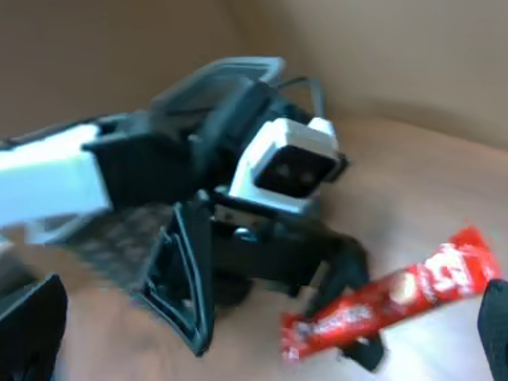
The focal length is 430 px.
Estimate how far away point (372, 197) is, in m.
0.729
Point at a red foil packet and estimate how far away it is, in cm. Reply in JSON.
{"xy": [420, 287], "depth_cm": 20.3}
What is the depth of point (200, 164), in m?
0.326
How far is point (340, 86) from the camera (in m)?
0.995
